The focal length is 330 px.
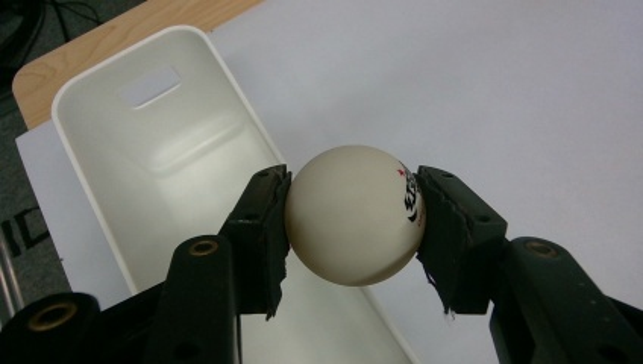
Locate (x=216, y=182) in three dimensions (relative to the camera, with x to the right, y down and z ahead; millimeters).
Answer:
(-85, 0, 265)

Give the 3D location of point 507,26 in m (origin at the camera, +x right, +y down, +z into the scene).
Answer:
(0.167, -0.140, 0.293)

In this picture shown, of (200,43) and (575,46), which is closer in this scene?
(200,43)

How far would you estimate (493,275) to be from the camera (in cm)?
7.5

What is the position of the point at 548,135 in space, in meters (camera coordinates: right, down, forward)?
(0.182, -0.037, 0.262)

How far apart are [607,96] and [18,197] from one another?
1361 millimetres

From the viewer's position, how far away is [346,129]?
0.896ft

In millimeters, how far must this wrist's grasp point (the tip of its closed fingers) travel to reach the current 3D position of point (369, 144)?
162

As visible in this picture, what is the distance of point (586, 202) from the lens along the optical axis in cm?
24.6

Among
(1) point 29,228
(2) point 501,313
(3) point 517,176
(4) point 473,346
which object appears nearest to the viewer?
(2) point 501,313

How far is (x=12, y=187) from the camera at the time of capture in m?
0.998

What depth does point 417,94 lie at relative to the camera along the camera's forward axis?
0.915 ft

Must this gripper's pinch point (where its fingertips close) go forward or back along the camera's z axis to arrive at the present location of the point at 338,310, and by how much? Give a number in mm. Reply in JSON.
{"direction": "forward", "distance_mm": 120}

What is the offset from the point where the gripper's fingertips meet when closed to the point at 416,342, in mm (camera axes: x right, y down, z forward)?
(56, 102, 112)

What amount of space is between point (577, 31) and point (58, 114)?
1.309 ft

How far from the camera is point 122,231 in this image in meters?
0.179

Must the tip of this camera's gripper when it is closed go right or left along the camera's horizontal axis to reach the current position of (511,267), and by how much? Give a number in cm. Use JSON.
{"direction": "right", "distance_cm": 3.0}

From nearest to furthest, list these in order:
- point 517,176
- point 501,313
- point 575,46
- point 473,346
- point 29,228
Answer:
point 501,313
point 473,346
point 517,176
point 575,46
point 29,228

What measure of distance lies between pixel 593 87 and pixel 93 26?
1429mm

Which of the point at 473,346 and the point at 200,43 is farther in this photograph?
the point at 473,346

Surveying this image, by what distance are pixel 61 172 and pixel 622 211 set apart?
1.470 feet

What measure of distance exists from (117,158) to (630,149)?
384mm

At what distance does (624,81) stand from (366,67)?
0.700 feet

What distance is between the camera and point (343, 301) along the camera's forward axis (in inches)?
9.24

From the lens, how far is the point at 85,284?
252 millimetres

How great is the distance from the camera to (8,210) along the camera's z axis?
978mm

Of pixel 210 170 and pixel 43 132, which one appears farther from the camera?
pixel 43 132
